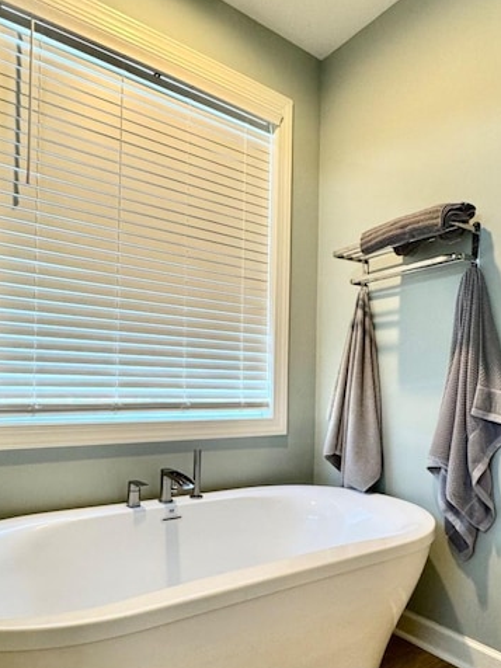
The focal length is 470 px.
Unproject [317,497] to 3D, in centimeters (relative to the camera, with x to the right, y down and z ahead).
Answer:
(29, 69, 186)

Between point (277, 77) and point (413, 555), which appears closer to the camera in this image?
point (413, 555)

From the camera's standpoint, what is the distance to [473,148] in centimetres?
180

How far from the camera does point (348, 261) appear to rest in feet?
7.57

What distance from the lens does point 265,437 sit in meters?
2.19

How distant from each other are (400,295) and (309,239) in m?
0.64

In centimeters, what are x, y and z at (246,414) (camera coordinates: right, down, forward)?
(-1, 39, 216)

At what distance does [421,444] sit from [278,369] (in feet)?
2.51

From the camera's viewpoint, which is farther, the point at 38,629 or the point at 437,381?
the point at 437,381

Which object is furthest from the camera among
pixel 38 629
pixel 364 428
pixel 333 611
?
pixel 364 428

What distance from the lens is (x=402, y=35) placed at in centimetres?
218

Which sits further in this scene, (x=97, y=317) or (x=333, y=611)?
(x=97, y=317)

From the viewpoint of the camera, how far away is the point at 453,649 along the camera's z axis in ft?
5.24

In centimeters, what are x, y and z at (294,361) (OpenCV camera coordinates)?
(23, 15, 234)

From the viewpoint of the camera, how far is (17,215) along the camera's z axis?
67.7 inches

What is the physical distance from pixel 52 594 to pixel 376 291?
5.61ft

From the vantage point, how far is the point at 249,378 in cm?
222

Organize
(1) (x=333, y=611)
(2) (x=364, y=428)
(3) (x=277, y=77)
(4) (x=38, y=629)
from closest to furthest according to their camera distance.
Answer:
1. (4) (x=38, y=629)
2. (1) (x=333, y=611)
3. (2) (x=364, y=428)
4. (3) (x=277, y=77)

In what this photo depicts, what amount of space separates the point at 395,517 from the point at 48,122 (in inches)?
73.1

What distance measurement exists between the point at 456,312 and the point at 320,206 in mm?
1068

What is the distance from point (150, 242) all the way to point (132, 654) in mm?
1516

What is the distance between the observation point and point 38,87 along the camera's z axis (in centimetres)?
181

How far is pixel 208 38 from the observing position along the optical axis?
221 centimetres
